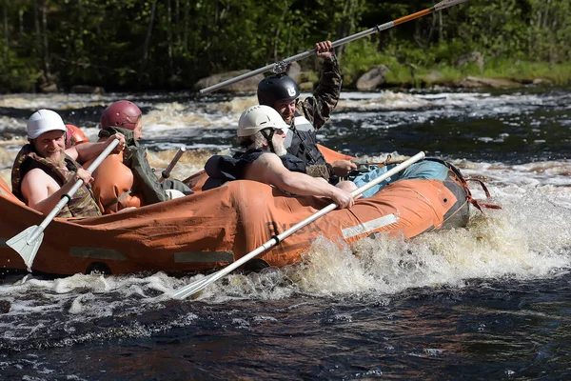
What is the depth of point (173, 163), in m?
6.86
